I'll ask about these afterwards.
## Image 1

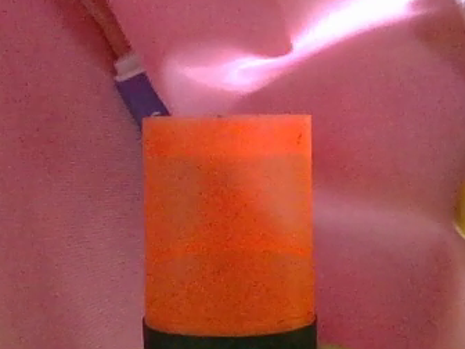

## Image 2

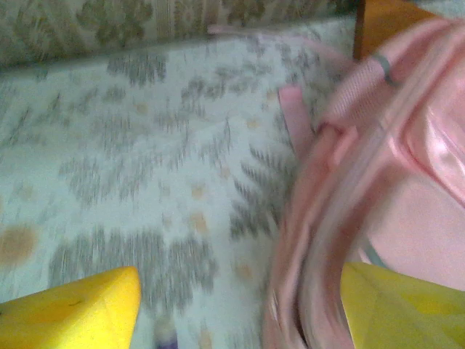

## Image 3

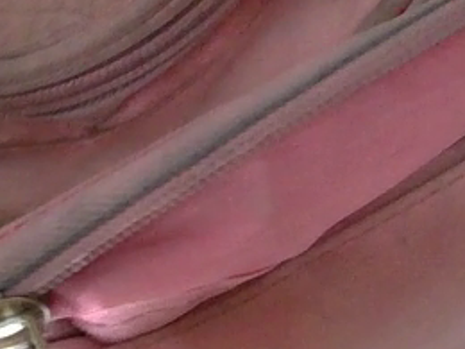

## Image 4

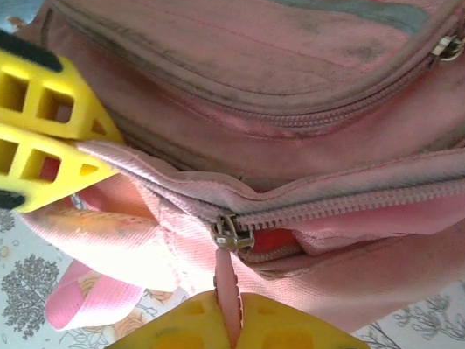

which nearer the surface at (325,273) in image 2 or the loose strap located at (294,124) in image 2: The surface at (325,273) in image 2.
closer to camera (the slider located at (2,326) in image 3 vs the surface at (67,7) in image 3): The slider located at (2,326) in image 3.
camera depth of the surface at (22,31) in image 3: 13 centimeters.
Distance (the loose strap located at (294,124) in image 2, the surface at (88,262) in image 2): 23 centimeters.
